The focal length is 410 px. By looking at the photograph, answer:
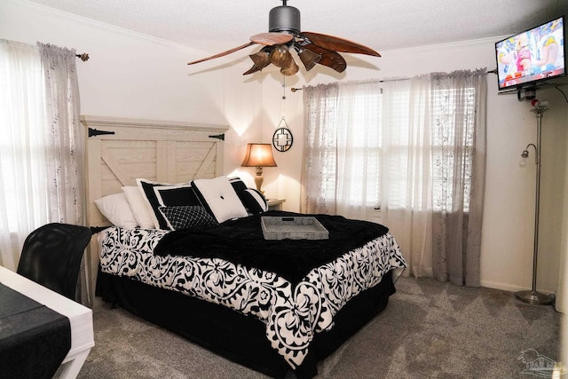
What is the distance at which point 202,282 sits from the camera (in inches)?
105

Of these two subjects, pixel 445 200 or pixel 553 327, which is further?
pixel 445 200

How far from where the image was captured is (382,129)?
4.51 metres

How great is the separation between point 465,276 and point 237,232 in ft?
8.13

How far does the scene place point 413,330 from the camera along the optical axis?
3086mm

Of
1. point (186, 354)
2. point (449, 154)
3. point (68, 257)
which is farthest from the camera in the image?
point (449, 154)

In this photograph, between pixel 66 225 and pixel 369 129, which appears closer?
pixel 66 225

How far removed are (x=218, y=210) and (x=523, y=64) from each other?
285cm

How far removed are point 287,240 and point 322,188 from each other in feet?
6.82

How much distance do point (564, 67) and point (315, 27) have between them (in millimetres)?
1954

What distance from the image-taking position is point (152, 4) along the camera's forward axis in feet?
10.2

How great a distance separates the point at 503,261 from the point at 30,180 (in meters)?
4.25

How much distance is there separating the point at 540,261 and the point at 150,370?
3494 mm

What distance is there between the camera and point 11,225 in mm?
3053

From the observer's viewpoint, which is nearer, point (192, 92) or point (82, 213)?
point (82, 213)

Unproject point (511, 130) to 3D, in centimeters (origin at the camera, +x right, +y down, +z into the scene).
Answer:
(218, -57, 393)

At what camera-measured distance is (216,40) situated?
412cm

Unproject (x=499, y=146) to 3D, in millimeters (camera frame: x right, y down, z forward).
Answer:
(2095, -415, 4004)

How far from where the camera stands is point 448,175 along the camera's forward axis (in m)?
4.19

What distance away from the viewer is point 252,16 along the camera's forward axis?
132 inches

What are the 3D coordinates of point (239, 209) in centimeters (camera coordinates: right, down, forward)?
(-42, 19, 385)

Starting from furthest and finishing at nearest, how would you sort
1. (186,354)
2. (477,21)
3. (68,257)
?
(477,21) → (186,354) → (68,257)

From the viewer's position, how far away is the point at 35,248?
218 centimetres
